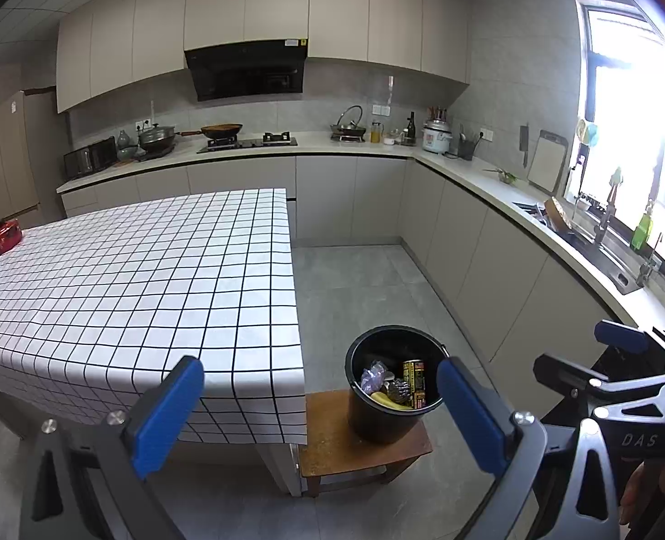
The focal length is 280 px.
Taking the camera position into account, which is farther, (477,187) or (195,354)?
(477,187)

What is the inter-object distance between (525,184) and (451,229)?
0.65m

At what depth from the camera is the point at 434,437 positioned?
1009mm

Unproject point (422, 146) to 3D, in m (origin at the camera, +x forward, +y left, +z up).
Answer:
(2.083, -0.759, 1.035)

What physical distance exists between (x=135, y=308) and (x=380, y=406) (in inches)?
18.37

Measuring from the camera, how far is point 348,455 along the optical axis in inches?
23.47

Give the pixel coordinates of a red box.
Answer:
(5, 237)

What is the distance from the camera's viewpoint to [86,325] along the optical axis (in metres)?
0.31

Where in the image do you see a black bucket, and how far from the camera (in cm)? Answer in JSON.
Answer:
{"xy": [394, 419], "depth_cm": 48.4}

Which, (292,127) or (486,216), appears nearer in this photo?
(486,216)

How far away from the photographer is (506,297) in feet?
3.75

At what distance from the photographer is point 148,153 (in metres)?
1.72

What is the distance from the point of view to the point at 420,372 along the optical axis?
61.3 centimetres

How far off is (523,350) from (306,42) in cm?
228.0

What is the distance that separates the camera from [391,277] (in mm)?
1987

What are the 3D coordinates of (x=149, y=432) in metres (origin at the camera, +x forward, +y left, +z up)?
(0.062, 0.057, -0.051)

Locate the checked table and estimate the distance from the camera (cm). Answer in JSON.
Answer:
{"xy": [121, 287], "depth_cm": 40.2}

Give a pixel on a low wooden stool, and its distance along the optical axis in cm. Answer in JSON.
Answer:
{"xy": [335, 446], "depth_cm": 61.5}

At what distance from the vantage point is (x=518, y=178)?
1.53m

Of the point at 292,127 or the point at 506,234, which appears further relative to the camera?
the point at 292,127

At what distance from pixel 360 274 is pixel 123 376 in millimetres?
1790
